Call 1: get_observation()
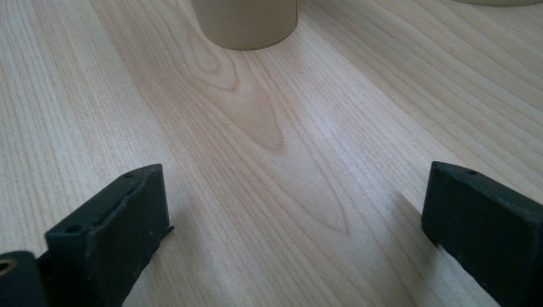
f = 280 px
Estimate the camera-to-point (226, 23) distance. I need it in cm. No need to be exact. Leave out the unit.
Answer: 12
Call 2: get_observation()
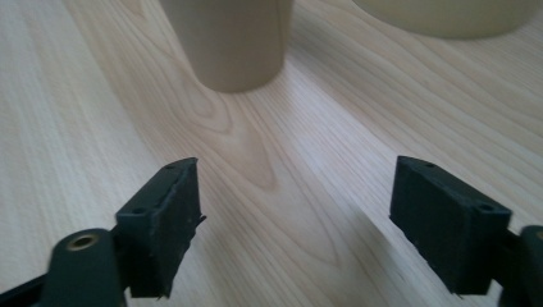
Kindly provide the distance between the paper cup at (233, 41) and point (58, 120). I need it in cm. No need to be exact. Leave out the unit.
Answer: 10
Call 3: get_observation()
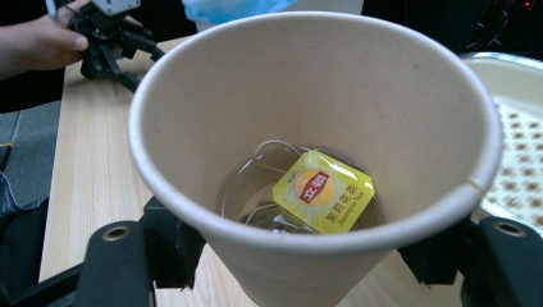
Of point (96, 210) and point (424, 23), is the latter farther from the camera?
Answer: Yes
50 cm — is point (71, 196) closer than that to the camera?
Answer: Yes
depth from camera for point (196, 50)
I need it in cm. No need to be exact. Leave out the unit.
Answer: 8
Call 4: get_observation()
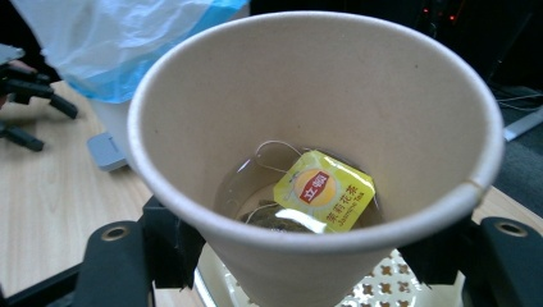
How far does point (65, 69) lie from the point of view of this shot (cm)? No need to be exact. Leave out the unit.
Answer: 23
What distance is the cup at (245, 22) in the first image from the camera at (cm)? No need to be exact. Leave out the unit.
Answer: 12
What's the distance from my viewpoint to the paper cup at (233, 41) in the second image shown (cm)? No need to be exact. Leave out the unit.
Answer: 12
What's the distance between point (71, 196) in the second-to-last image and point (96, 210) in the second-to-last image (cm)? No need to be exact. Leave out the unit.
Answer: 4
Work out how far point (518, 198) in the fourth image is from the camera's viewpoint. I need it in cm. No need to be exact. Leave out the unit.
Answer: 113
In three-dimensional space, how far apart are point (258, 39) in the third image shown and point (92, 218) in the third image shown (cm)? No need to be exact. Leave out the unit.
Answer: 26
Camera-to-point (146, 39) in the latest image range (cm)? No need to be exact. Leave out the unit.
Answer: 20
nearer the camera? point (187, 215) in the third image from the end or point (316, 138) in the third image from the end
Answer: point (187, 215) in the third image from the end
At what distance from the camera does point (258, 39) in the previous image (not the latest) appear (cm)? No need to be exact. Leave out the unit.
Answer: 9
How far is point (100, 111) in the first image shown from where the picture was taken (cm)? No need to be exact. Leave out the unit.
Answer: 12
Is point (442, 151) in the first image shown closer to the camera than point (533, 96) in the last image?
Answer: Yes
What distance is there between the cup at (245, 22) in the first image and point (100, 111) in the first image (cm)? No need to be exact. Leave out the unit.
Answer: 7
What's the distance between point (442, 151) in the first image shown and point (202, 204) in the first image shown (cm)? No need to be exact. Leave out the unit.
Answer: 10
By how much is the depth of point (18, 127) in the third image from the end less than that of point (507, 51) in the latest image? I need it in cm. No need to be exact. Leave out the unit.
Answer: 115
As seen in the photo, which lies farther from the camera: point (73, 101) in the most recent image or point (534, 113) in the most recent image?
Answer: point (534, 113) in the most recent image
